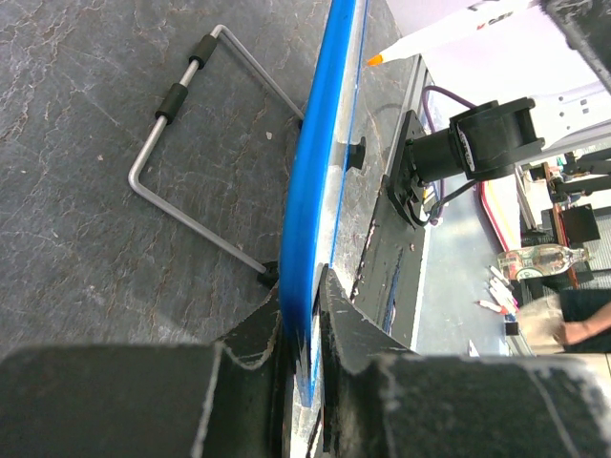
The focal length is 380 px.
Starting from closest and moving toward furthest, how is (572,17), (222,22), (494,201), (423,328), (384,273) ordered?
(572,17) → (222,22) → (384,273) → (423,328) → (494,201)

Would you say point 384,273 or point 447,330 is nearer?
point 384,273

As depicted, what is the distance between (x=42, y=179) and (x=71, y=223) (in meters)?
0.022

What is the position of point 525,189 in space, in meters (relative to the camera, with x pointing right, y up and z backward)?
(0.805, 0.152, -1.398)

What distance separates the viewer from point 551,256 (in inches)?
29.20

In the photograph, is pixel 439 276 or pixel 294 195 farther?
pixel 439 276

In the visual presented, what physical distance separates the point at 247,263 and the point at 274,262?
0.024 m

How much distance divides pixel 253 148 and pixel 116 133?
0.101 m

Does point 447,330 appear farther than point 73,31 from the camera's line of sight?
Yes

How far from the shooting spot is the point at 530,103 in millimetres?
406

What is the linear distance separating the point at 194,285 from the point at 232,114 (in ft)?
0.414

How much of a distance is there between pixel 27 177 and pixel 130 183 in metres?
0.044

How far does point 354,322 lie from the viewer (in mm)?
91

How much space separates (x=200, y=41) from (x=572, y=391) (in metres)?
0.278

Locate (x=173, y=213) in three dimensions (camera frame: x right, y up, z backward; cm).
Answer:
(-7.7, 0.9, -20.8)

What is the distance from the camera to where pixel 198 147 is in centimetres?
23.3

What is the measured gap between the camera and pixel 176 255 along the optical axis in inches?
8.08

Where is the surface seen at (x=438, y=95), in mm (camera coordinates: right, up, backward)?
(251, 264, -734)

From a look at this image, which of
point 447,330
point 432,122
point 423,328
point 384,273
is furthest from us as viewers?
point 432,122

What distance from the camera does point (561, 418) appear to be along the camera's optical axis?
27mm

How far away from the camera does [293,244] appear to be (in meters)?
0.079

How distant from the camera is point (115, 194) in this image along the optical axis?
18.5cm

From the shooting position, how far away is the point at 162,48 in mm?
228
